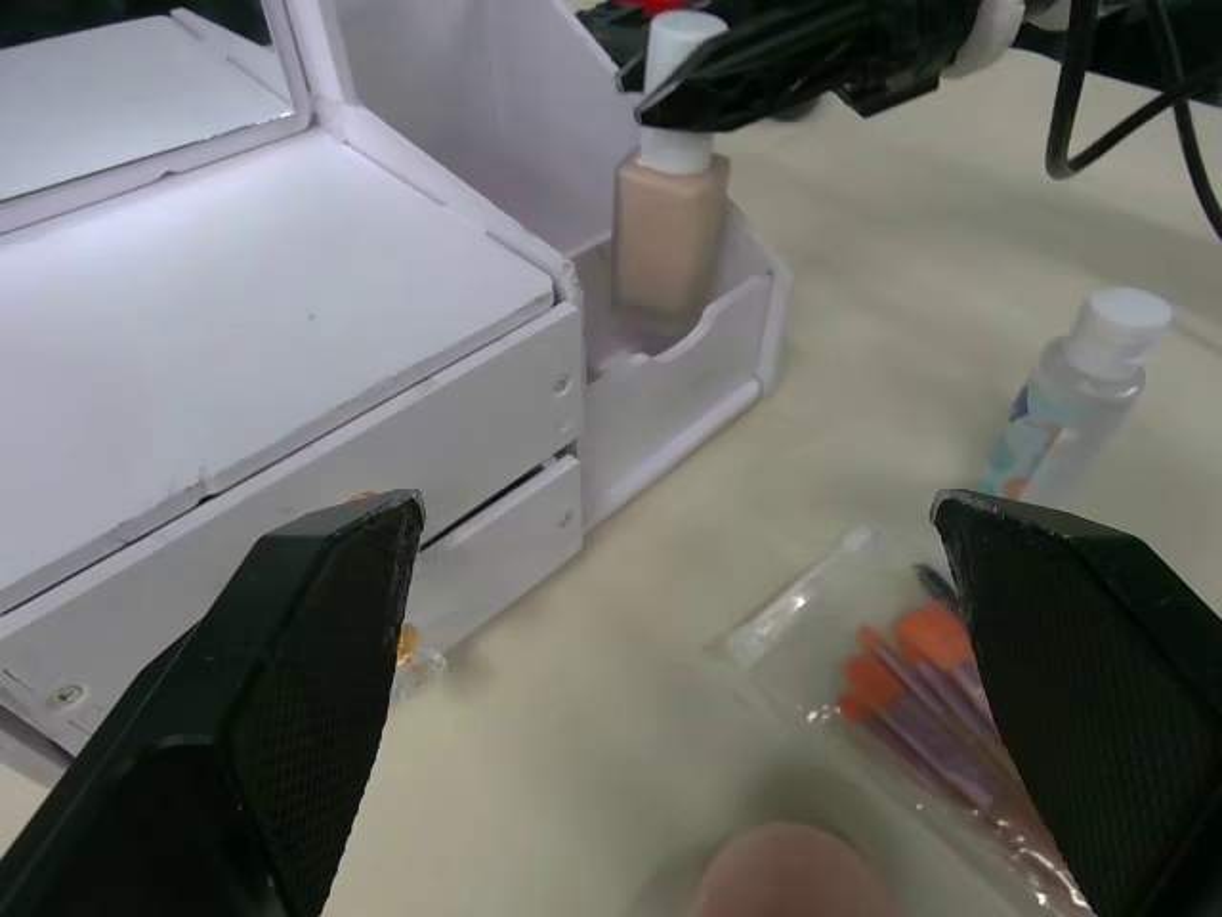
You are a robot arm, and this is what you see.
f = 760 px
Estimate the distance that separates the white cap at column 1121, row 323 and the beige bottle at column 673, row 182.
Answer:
0.149 meters
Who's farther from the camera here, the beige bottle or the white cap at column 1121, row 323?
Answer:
the beige bottle
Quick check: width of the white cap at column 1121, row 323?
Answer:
0.023 meters
